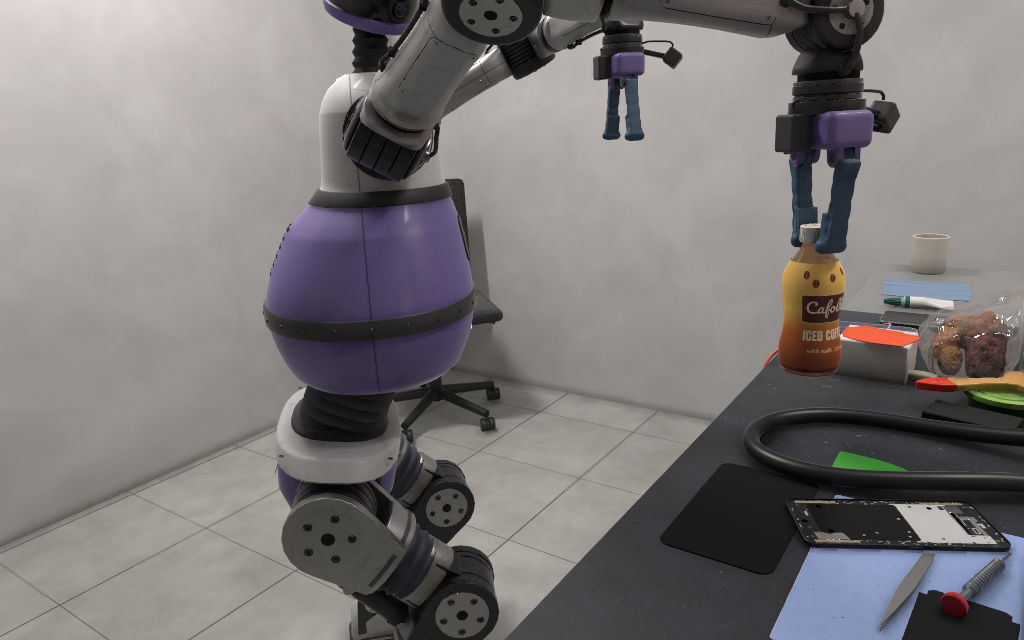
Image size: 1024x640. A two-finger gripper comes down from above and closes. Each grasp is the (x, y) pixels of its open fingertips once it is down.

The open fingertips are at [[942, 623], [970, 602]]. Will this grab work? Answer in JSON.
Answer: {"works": true}

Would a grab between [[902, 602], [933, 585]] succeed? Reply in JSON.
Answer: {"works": false, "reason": "misses"}

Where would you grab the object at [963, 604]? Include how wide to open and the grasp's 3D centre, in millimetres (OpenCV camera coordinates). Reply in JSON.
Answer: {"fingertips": [[916, 596], [993, 627]], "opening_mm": 48, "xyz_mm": [312, 206, 503]}

